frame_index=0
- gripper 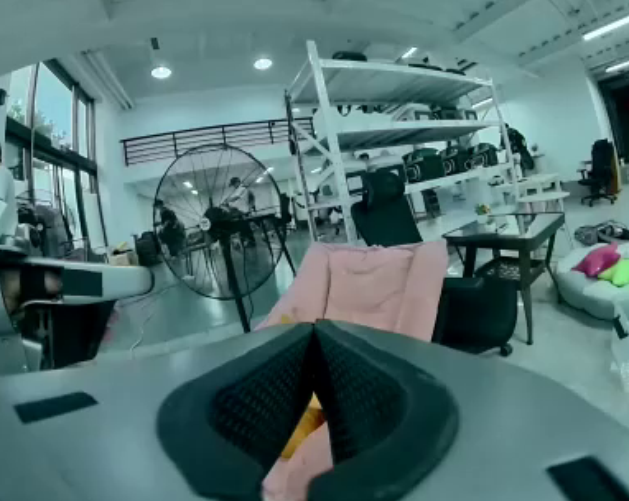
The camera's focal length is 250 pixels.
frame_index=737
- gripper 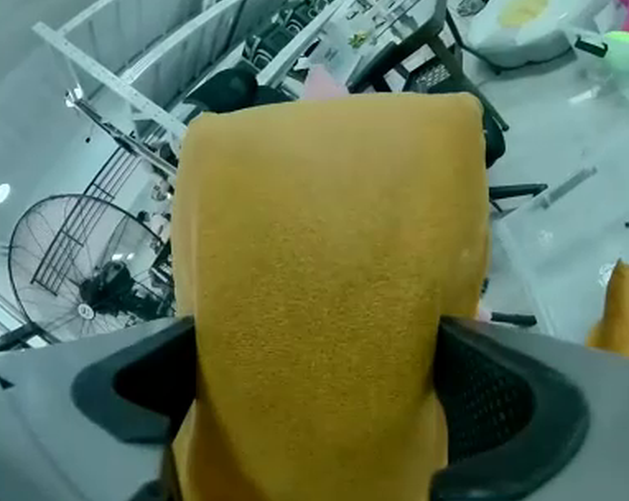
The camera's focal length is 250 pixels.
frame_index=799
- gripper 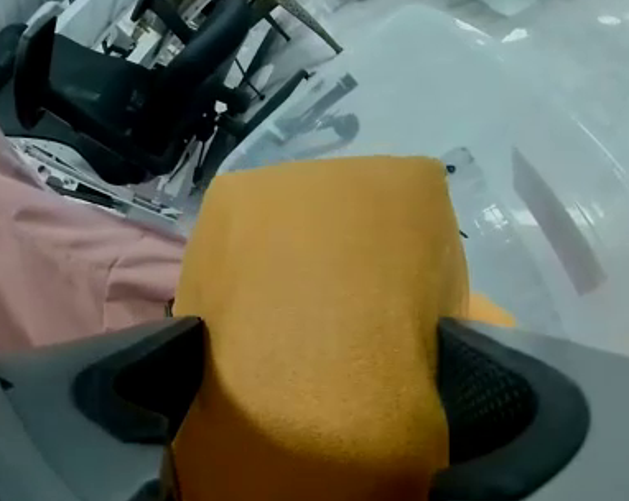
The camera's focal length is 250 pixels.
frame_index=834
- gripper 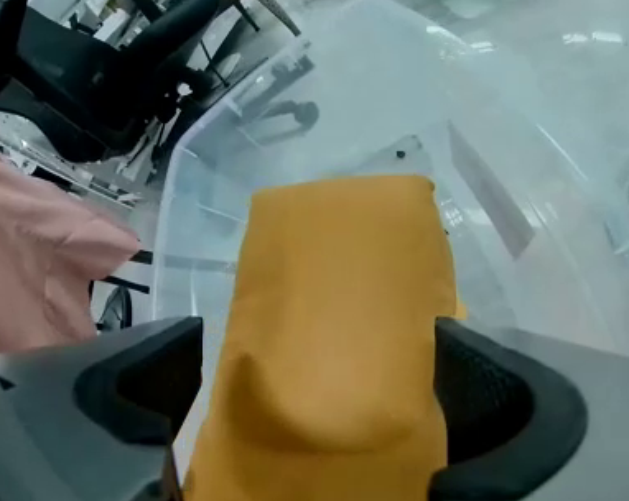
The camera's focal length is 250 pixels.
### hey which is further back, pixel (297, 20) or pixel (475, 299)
Pixel (297, 20)

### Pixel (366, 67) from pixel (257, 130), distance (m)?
0.22 metres

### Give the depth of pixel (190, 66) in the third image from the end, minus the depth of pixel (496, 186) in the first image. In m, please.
-0.90 metres

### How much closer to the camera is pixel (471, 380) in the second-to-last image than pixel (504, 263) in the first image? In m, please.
1.53 metres

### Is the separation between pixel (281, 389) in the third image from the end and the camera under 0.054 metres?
No

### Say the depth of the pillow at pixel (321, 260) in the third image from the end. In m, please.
0.09 metres

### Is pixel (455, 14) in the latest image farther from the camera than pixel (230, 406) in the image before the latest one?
Yes

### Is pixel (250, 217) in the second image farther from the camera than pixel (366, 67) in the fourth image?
No

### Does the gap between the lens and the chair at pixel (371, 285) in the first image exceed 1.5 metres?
No

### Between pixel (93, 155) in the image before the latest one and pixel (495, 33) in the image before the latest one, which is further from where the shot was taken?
Pixel (93, 155) in the image before the latest one

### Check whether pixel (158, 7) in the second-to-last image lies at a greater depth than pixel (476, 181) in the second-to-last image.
Yes

